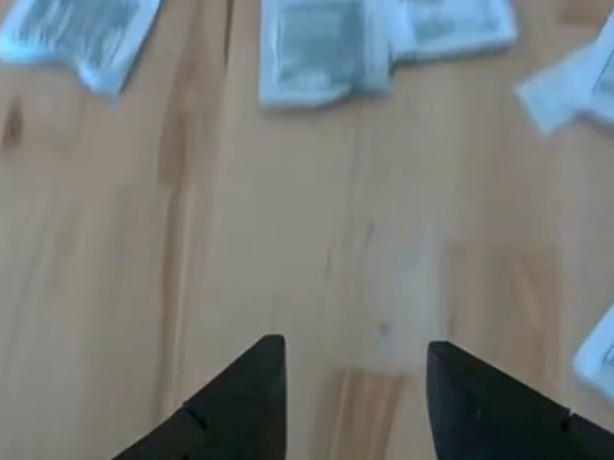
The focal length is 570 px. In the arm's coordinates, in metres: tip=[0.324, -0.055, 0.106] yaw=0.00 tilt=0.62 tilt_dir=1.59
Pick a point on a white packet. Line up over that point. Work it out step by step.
White packet: pixel (80, 20)
Where the gripper would land: (342, 390)
Gap right in the image ≈ -0.106 m
Gap up in the image ≈ 0.147 m
Image right, in the arm's axes = (cos(yaw), sin(yaw)) = (cos(0.00), sin(0.00)) = (1.000, 0.000)
Image up, in the arm's axes = (-sin(yaw), cos(yaw)) = (0.000, 1.000)
Move = gap right * image right + gap up * image up = -0.106 * (1.000, 0.000) + 0.147 * (0.000, 1.000) = (-0.106, 0.147) m
New position = tip + move = (0.324, -0.055) + (-0.106, 0.147) = (0.218, 0.092) m
Distance to move = sqrt((-0.106)^2 + 0.147^2) = 0.181 m
Lined up to begin with (within 0.02 m)? 0.181 >= 0.02, so no
